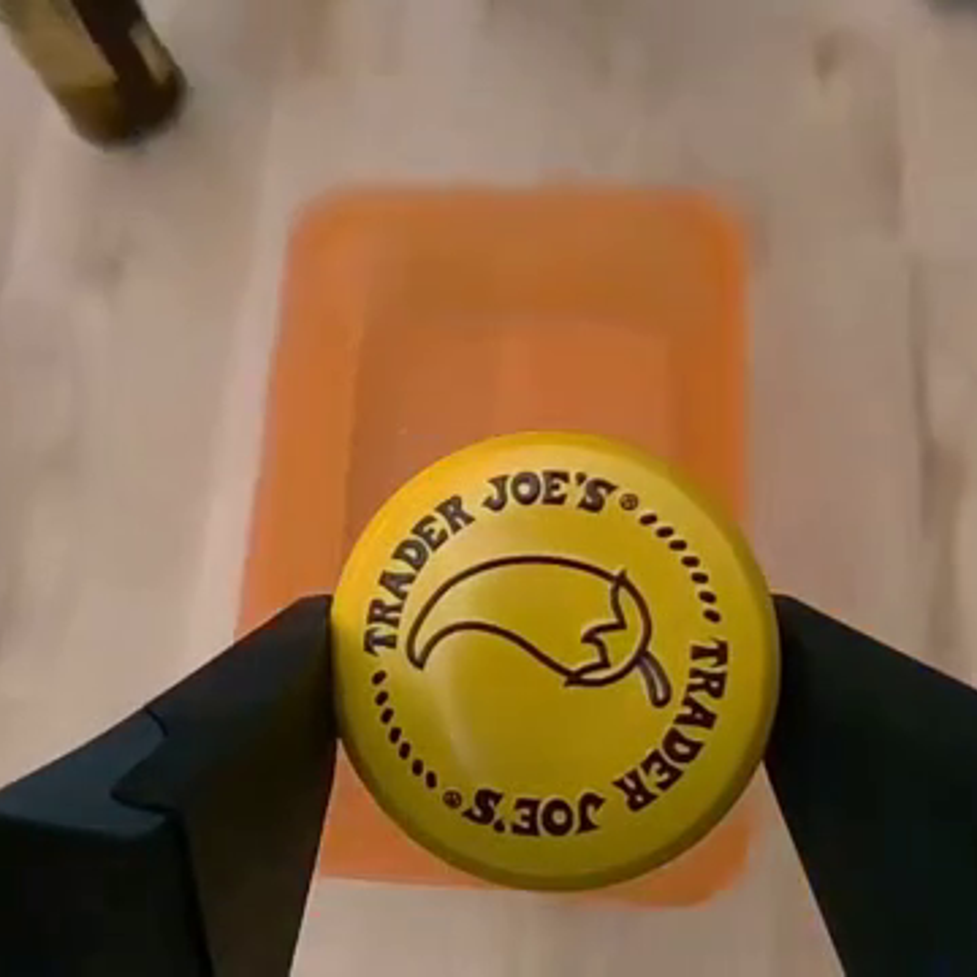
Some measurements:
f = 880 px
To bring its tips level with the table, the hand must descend 17 cm.
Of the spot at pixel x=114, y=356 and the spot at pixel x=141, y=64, the spot at pixel x=141, y=64 is higher.
